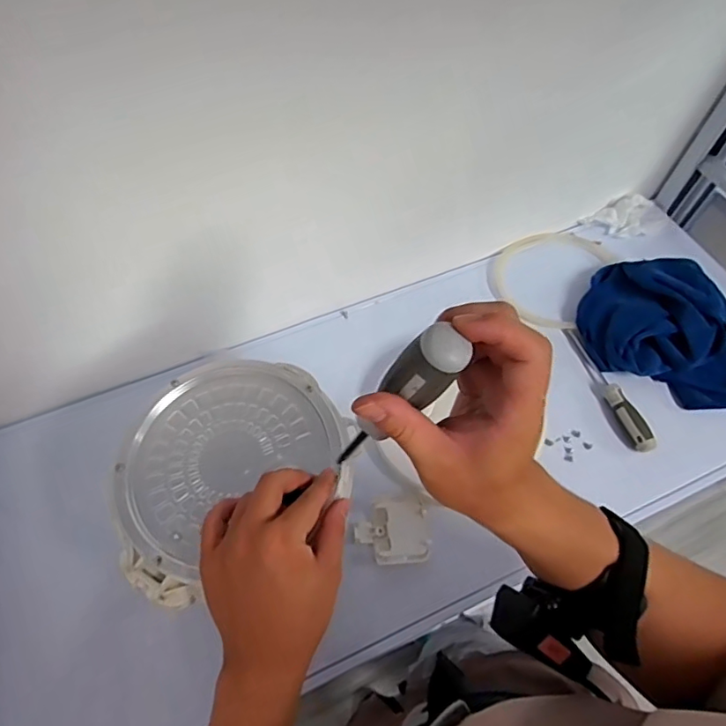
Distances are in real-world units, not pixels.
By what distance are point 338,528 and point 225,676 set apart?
0.396ft

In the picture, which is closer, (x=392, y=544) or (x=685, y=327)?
(x=392, y=544)

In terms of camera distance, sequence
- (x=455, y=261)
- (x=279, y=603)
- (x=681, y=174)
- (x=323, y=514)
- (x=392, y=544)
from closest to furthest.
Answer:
1. (x=279, y=603)
2. (x=323, y=514)
3. (x=392, y=544)
4. (x=455, y=261)
5. (x=681, y=174)

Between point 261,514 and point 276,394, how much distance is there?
0.429 ft

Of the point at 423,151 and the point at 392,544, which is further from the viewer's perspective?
the point at 423,151

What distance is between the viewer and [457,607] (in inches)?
26.41

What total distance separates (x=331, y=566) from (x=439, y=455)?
154mm

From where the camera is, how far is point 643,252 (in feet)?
2.855

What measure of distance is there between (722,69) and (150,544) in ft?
2.969

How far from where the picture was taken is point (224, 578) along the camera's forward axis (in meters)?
0.379

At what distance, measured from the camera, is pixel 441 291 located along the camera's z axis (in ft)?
2.674

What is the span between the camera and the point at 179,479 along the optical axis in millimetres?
450

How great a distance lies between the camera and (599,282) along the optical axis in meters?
0.776

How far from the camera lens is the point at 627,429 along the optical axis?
26.98 inches

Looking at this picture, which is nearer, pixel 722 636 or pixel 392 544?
pixel 722 636

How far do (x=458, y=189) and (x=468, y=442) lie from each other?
50.0 centimetres

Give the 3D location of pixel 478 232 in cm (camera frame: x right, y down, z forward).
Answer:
(16.5, -18.9, 74.6)

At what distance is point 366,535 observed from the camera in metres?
0.617

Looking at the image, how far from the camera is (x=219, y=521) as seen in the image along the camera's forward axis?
0.407m

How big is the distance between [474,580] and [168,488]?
0.404 m

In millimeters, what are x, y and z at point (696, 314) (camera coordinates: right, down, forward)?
(430, -65, 694)

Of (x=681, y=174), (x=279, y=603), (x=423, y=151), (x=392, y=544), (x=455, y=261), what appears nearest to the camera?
(x=279, y=603)

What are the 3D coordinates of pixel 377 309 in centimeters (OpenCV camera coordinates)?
(2.1, -8.2, 78.2)
